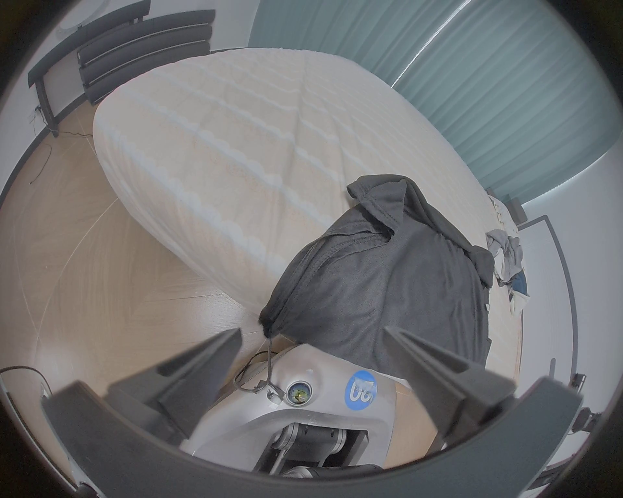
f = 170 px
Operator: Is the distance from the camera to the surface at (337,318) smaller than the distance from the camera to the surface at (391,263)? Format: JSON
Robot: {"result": true}
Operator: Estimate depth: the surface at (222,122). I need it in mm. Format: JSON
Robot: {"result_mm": 183}
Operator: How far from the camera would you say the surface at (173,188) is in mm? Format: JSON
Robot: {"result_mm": 144}
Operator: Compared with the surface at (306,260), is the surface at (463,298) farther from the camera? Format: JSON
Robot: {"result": true}
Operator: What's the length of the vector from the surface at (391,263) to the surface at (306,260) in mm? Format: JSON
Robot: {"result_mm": 118}
